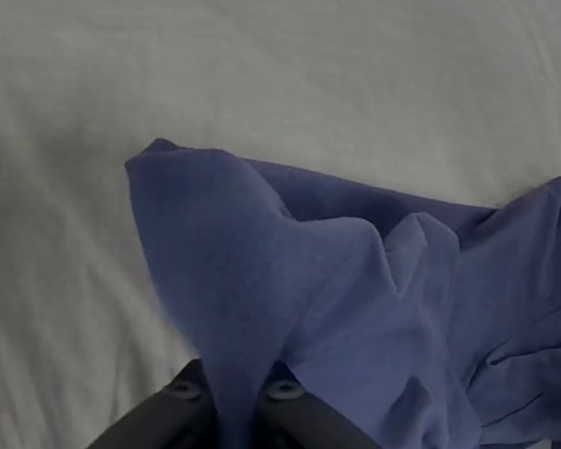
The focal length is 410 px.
Point <438, 261> has a depth from the camera of 26 centimetres.
As for point <120, 159> and point <545, 202>, the farther away is point <545, 202>.
Point <9, 204> is at a depth of 19 centimetres.
